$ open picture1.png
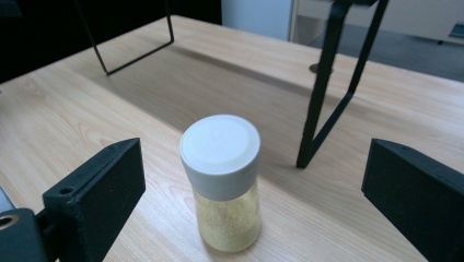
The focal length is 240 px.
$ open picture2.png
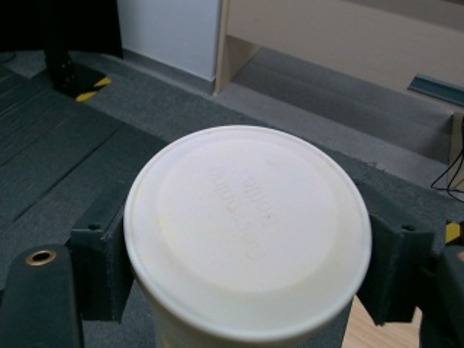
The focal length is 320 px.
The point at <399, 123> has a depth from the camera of 1801 millimetres.
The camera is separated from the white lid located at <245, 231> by 78 millimetres.
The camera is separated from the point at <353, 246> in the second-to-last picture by 253 millimetres.
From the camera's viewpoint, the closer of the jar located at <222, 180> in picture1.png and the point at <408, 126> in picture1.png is the jar located at <222, 180> in picture1.png.
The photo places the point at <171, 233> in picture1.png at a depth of 272 millimetres.
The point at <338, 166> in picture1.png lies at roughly 331 millimetres from the camera.
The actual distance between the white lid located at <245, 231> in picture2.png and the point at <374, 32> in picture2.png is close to 1455 millimetres.
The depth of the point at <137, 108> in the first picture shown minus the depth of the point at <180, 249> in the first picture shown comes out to 190 millimetres.
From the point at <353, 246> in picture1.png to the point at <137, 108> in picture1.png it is 403 millimetres.
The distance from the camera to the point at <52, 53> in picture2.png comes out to 1394 millimetres.
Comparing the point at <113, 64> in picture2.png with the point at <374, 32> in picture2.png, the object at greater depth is the point at <113, 64> in picture2.png.
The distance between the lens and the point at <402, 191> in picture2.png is 1440 millimetres.
